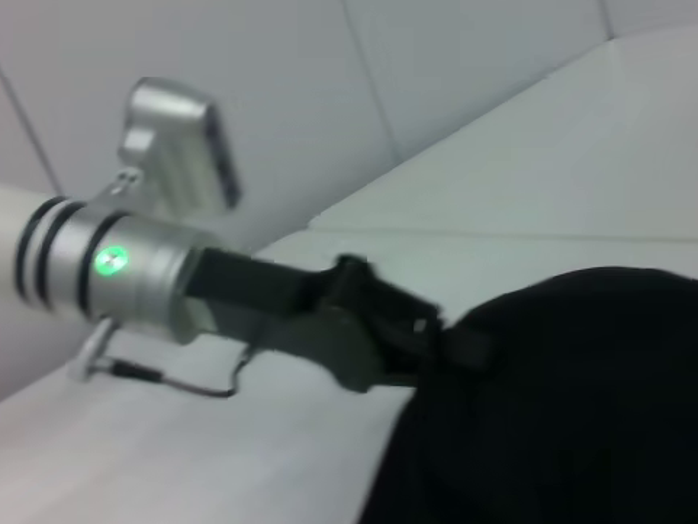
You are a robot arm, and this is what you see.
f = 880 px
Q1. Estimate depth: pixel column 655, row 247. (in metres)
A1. ~0.588 m

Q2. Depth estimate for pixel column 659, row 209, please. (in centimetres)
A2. ~64.1 cm

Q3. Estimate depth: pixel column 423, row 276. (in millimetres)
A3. ~704 mm

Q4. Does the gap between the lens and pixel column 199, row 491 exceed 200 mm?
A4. yep

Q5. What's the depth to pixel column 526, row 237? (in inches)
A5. ~27.4 in

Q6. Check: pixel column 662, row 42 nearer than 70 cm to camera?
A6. nope

